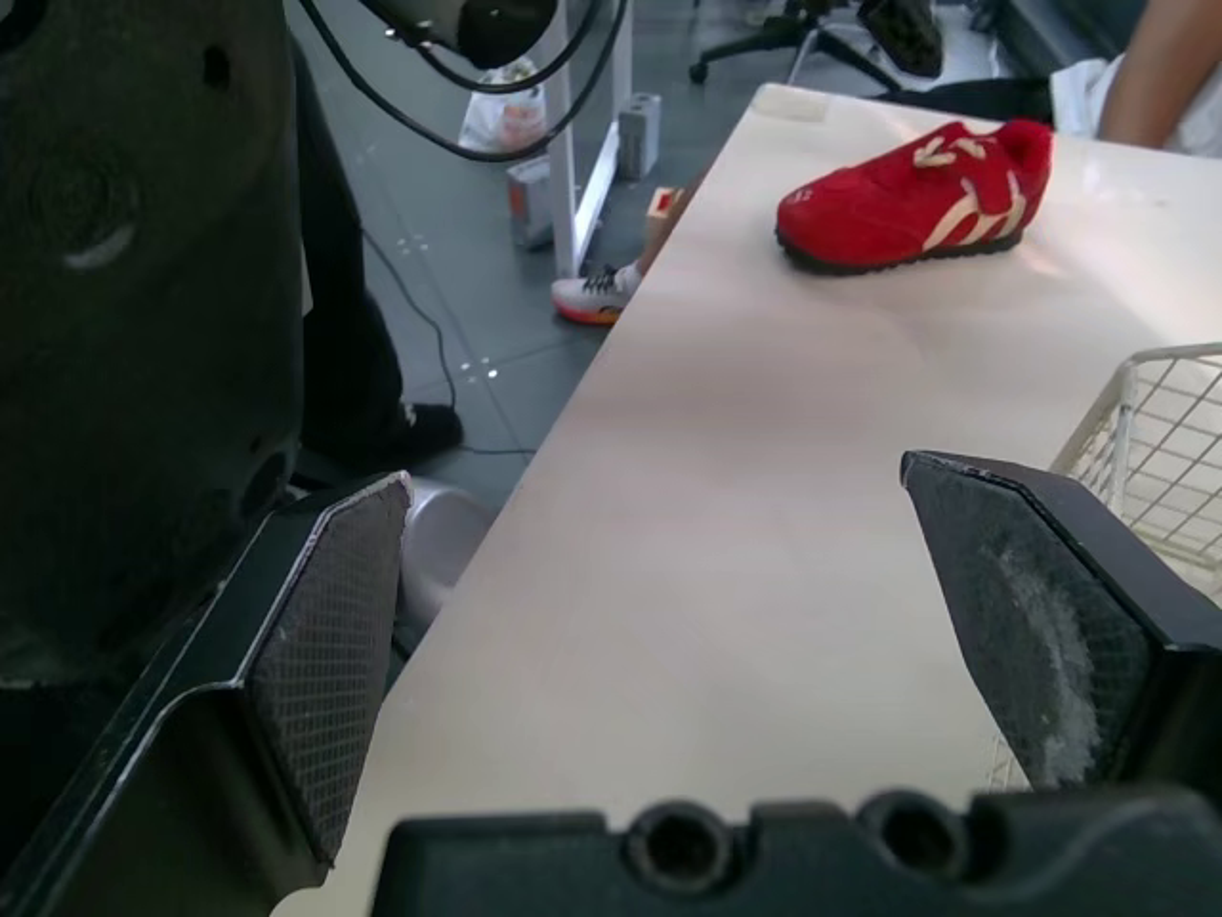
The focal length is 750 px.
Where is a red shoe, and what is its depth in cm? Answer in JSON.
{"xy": [957, 191], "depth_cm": 41.3}
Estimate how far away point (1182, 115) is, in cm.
85.7
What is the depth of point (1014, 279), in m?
0.437
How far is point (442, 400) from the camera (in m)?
1.356
